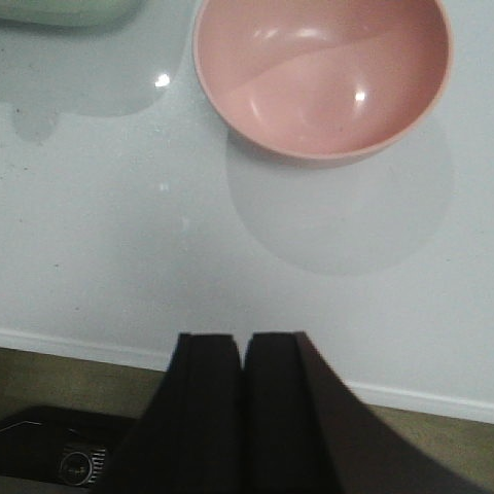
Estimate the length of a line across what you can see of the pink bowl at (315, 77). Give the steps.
Actual size ≈ 12.7 cm
Edge pixels: (200, 79), (447, 79)
Size in pixels = 447 − 200 = 247 px
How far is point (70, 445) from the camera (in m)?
0.89
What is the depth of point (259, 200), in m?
0.31
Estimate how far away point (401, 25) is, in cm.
27.6
